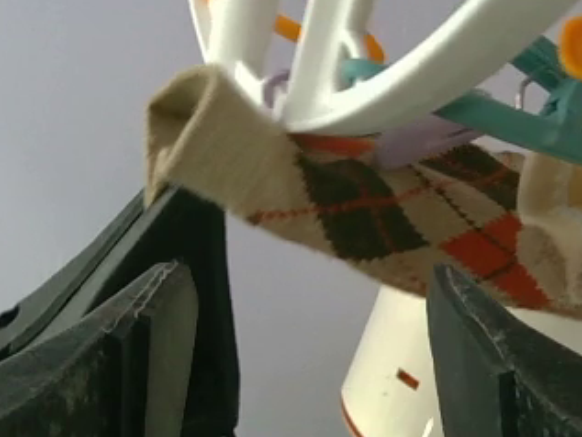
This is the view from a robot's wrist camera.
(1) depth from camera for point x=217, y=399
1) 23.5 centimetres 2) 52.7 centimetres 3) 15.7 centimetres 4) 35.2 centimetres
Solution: 1
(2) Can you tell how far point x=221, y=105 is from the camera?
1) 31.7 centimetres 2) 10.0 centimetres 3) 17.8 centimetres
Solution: 3
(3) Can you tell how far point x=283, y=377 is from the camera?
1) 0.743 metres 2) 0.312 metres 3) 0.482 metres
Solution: 1
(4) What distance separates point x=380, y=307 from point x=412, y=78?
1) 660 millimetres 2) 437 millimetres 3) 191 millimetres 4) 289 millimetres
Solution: 2
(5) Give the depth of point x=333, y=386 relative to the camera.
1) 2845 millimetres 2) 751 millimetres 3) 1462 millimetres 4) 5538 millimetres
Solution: 2
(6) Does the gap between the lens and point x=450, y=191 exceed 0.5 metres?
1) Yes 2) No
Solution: 2
